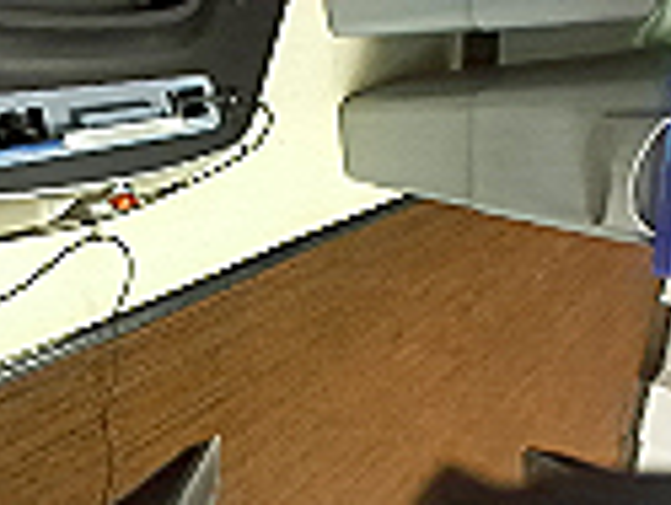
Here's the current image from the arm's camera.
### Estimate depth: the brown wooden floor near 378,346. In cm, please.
Somewhere near 142.0 cm.

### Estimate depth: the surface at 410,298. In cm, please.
Somewhere near 148.2 cm.

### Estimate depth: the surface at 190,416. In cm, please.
Somewhere near 100.2 cm.

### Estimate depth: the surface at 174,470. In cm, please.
Somewhere near 11.0 cm.

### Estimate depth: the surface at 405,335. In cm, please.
Somewhere near 150.9 cm.

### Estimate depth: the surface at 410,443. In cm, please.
Somewhere near 166.4 cm.

